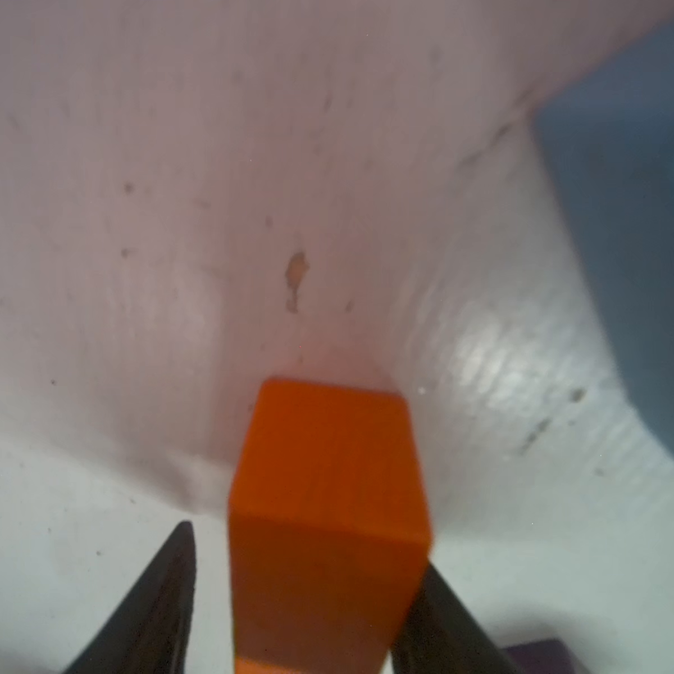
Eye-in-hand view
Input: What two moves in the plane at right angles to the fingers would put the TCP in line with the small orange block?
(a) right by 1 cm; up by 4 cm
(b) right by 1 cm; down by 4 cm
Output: a
